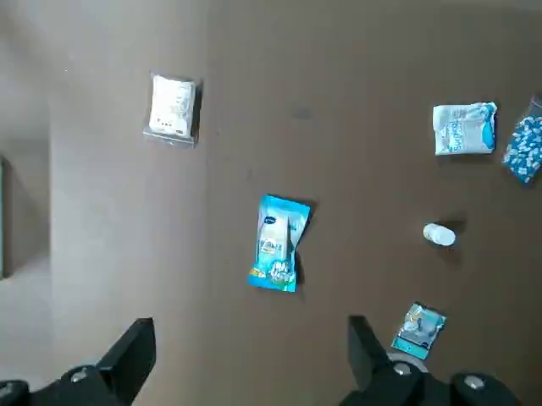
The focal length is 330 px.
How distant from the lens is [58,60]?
59.7cm

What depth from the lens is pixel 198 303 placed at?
2.103 ft

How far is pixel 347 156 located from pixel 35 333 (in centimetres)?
70.5

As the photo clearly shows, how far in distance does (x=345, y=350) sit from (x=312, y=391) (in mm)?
108

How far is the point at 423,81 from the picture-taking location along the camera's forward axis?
59.8 centimetres

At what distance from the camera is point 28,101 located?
0.605 meters

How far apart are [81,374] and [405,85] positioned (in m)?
0.644

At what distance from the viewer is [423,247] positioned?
2.061 ft

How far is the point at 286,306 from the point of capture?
0.641 m

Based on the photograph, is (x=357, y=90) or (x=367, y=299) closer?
(x=357, y=90)

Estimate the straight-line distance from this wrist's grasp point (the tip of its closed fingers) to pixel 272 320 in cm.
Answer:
51.9

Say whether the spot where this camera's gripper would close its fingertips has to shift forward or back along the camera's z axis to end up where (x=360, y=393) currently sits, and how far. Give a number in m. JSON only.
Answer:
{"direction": "back", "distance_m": 0.076}

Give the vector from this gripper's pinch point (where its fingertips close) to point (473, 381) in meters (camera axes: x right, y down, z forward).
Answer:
(0.064, -0.006, -0.066)

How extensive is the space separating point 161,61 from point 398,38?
0.433 meters

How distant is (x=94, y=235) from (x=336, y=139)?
497 mm

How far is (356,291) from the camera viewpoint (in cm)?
63.7

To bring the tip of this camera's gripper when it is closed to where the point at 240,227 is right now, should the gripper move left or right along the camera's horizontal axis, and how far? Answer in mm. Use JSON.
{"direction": "left", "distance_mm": 52}

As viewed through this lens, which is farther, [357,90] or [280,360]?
[280,360]

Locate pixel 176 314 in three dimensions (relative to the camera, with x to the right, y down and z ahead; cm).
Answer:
(-18.8, 21.7, 64.3)

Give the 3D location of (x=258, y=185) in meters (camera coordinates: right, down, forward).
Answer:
(-0.025, -0.035, 0.618)

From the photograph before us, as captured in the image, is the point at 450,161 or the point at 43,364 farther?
the point at 43,364

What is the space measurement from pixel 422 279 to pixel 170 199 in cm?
50.9

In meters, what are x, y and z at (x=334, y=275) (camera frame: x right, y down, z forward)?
(0.122, 0.137, 0.634)

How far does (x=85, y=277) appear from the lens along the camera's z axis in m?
0.637

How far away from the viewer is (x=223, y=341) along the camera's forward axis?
2.128ft
